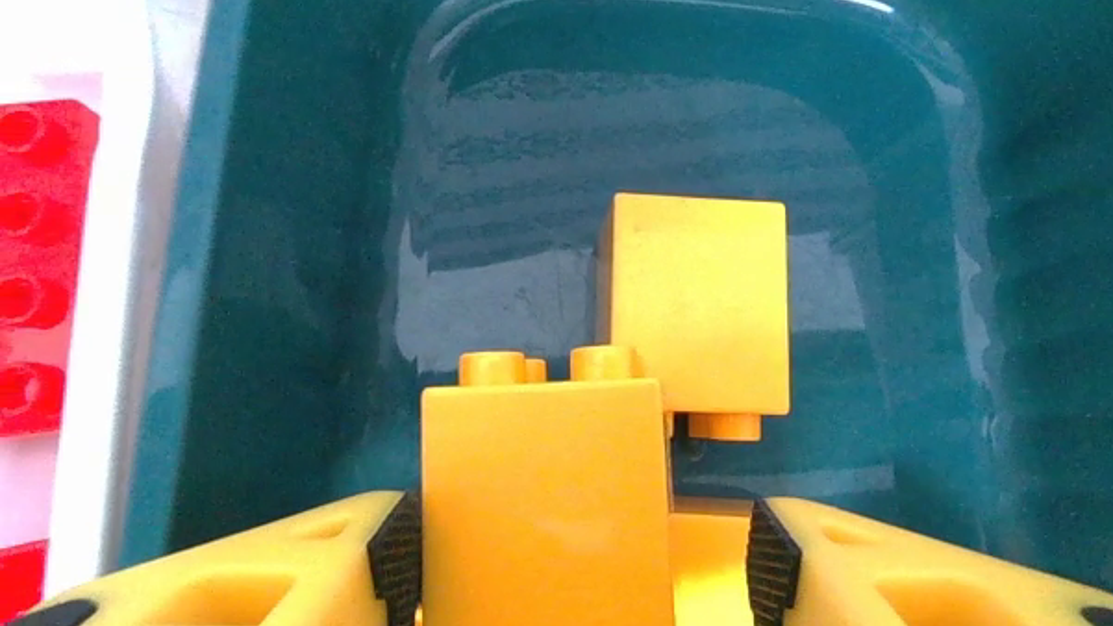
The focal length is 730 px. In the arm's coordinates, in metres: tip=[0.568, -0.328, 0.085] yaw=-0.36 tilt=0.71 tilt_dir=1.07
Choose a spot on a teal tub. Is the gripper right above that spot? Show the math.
Teal tub: pixel (902, 28)
Going straight down, the gripper lands at: (586, 531)
Offset right in the image ≈ 0.081 m
Offset up in the image ≈ 0.108 m
Image right, in the arm's axes = (cos(yaw), sin(yaw)) = (cos(-0.36), sin(-0.36)) = (0.936, -0.352)
Image up, in the arm's axes = (-sin(yaw), cos(yaw)) = (0.352, 0.936)
Move = offset right * image right + offset up * image up = 0.081 * (0.936, -0.352) + 0.108 * (0.352, 0.936) = (0.114, 0.073) m
New position = tip + move = (0.568, -0.328) + (0.114, 0.073) = (0.682, -0.255) m
Length of the move = sqrt(0.114^2 + 0.073^2) = 0.135 m
Lined up (within 0.02 m)? 0.135 >= 0.02, so no
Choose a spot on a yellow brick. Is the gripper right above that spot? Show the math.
Yellow brick: pixel (693, 267)
Going straight down, the gripper lands at: (586, 531)
Offset right in the image ≈ 0.021 m
Offset up in the image ≈ 0.042 m
Image right, in the arm's axes = (cos(yaw), sin(yaw)) = (cos(-0.36), sin(-0.36)) = (0.936, -0.352)
Image up, in the arm's axes = (-sin(yaw), cos(yaw)) = (0.352, 0.936)
Move = offset right * image right + offset up * image up = 0.021 * (0.936, -0.352) + 0.042 * (0.352, 0.936) = (0.034, 0.032) m
New position = tip + move = (0.568, -0.328) + (0.034, 0.032) = (0.602, -0.296) m
Length of the move = sqrt(0.034^2 + 0.032^2) = 0.047 m
Lined up (within 0.02 m)? 0.047 >= 0.02, so no
